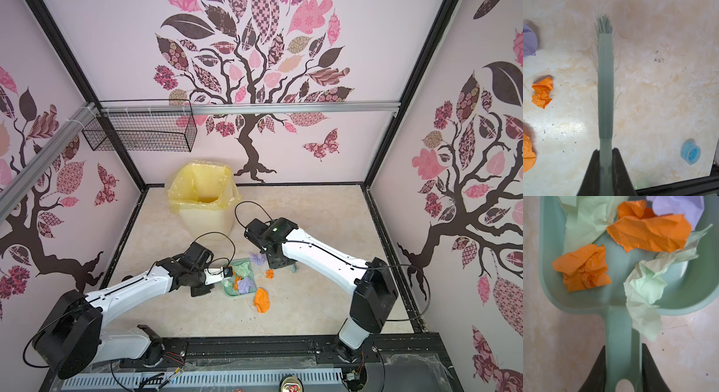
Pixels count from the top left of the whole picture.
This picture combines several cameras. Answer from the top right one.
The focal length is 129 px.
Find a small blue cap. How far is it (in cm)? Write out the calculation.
Pixel: (690, 151)
Edges: (682, 144), (698, 159)
Span in the image = sqrt((698 - 682)**2 + (159 - 144)**2) = 22 px
True span ~ 5.4 cm
Depth = focal length * true span / span in the image = 129 * 5.4 / 22 = 31.7 cm
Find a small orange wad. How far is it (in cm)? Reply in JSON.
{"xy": [542, 92], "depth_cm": 20.5}
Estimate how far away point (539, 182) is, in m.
0.23
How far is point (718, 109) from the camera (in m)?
0.36
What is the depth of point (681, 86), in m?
0.31
